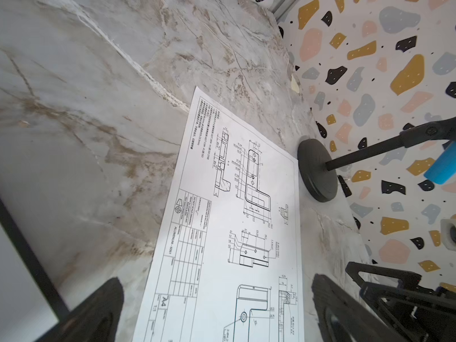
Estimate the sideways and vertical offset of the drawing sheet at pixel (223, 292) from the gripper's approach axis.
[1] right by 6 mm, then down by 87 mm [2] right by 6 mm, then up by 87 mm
1
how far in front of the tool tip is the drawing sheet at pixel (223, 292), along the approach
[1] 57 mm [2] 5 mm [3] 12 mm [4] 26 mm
1
